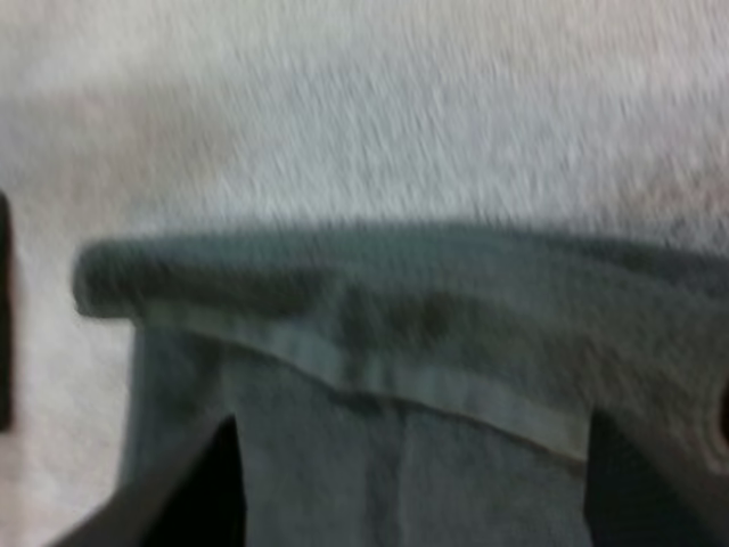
Let me know the depth of the spot at pixel [21, 177].
A. 245 mm
B. 140 mm
C. 427 mm
C.

The spot at pixel [30, 369] is it farther from camera than the spot at pixel [542, 229]?
A. No
B. Yes
B.

the depth at the spot at pixel [340, 108]?
A. 527 mm
B. 913 mm
C. 304 mm
C.

In this picture, how far from the camera is the spot at pixel [656, 241]?
A. 443 mm
B. 238 mm
B.

The spot at pixel [332, 285] is how far from the camera?
A. 273 mm
B. 598 mm
C. 1308 mm
D. 125 mm
A.

